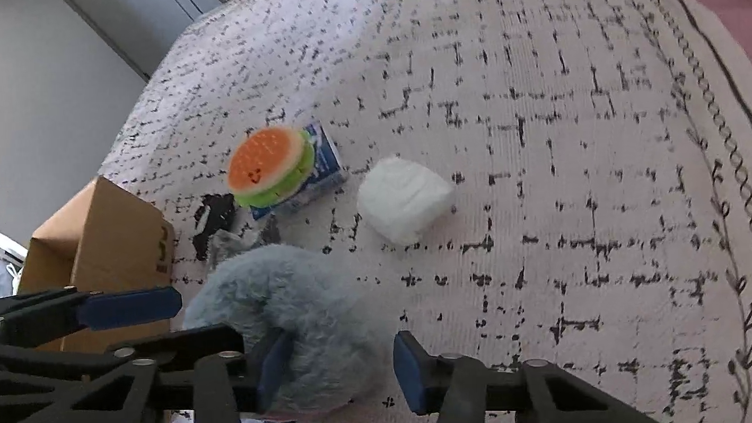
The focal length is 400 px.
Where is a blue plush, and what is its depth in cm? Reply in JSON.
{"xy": [276, 286], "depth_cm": 15.2}
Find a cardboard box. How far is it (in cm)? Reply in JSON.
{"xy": [108, 240], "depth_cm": 27.6}
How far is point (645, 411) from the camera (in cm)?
12.4
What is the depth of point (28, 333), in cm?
14.1
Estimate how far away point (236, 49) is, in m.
0.489
